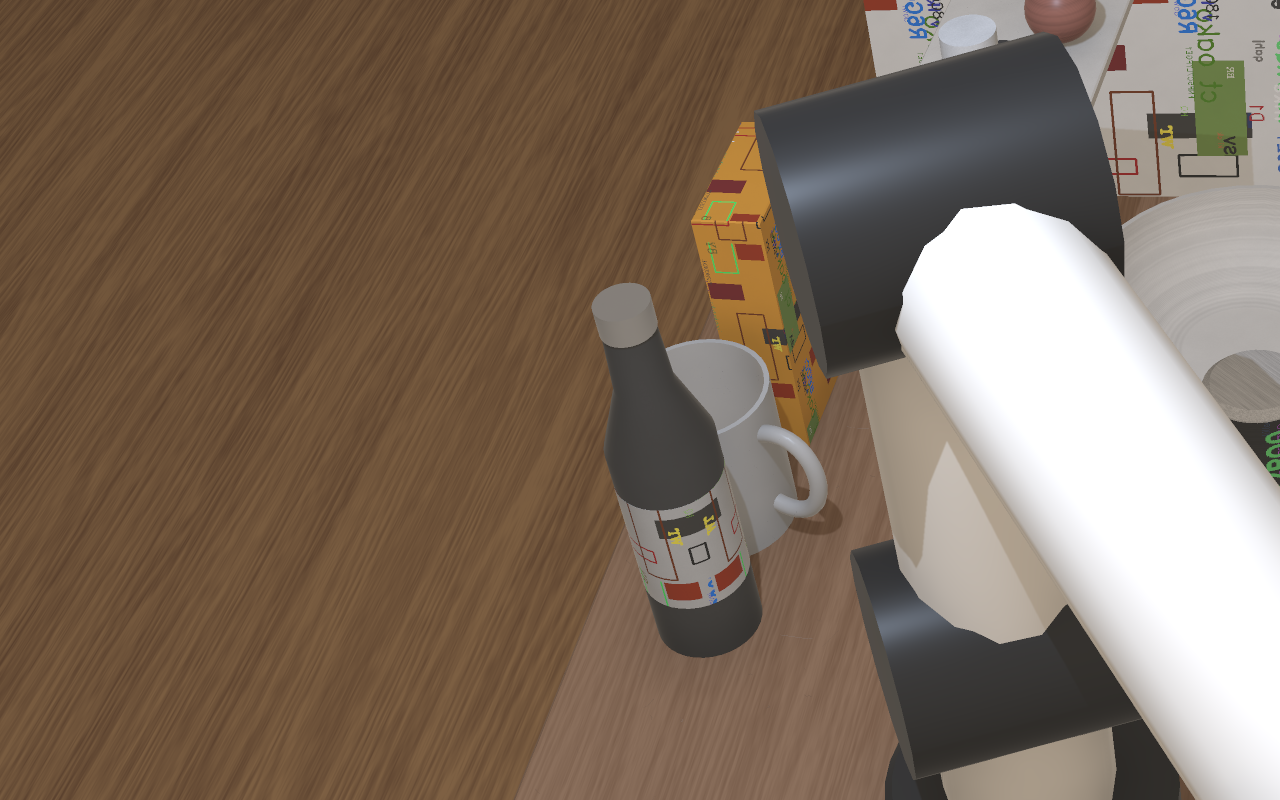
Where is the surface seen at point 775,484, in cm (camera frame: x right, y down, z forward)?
(7.7, 4.8, 125.4)

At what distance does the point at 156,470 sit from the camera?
100.74 inches

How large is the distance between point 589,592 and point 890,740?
3.699ft

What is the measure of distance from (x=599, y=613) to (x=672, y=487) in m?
0.15

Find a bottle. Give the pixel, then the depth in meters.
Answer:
(673, 487), 1.133 meters

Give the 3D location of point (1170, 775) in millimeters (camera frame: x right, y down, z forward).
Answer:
(252, 179, 1049)

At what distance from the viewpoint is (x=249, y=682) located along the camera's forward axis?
2266 millimetres

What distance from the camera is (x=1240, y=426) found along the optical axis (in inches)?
42.67

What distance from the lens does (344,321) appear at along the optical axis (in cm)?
269.8

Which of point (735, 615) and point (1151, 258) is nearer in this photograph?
point (735, 615)

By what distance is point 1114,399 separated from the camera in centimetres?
75.7

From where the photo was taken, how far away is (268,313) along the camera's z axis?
2.75 metres

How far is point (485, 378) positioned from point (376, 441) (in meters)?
0.15

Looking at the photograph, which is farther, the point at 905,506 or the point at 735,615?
the point at 735,615

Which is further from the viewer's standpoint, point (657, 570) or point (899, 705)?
point (657, 570)

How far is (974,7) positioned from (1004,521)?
0.57 metres

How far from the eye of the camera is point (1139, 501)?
0.74 m

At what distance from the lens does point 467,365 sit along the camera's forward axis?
258.2 cm
